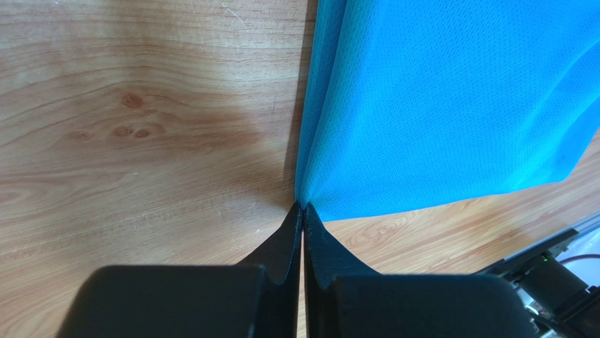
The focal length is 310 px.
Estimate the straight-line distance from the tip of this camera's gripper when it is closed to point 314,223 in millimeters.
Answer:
34

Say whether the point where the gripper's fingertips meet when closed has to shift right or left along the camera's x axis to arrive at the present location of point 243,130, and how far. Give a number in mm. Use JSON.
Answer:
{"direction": "left", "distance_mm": 22}

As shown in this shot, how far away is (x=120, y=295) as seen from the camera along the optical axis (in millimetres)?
32

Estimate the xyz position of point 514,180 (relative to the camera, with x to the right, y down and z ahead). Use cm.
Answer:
(15.0, 0.6, 21.5)

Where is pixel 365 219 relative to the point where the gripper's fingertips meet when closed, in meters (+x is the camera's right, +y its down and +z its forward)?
(0.039, 0.011, 0.039)

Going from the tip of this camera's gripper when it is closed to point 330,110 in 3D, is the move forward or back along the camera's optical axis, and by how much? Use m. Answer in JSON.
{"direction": "back", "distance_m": 0.030}

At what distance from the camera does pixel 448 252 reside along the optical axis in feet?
0.953

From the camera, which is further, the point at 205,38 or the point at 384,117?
the point at 384,117

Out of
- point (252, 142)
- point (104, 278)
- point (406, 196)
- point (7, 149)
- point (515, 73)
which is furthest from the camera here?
point (406, 196)

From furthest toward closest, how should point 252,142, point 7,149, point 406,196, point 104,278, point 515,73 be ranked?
point 406,196 → point 515,73 → point 252,142 → point 7,149 → point 104,278

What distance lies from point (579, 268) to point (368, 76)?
67.2 centimetres

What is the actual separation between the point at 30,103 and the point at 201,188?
57 mm

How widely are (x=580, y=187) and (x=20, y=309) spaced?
19.66 inches

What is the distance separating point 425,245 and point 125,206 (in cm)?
22.8

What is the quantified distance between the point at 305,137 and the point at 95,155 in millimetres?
74

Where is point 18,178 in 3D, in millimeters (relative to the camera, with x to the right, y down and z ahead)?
(-85, 2, 89)

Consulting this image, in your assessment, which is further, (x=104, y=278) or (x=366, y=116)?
(x=366, y=116)

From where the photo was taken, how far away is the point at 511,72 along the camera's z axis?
148 millimetres

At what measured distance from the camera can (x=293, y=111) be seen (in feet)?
0.385

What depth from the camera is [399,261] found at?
0.821ft

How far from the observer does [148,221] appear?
11.9 cm

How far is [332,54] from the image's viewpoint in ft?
0.356

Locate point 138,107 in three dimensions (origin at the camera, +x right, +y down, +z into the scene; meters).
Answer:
(-0.051, -0.020, 0.092)

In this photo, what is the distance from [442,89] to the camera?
13.8cm

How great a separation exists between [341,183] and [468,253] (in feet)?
0.810

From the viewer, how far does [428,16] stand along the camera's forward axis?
0.111m
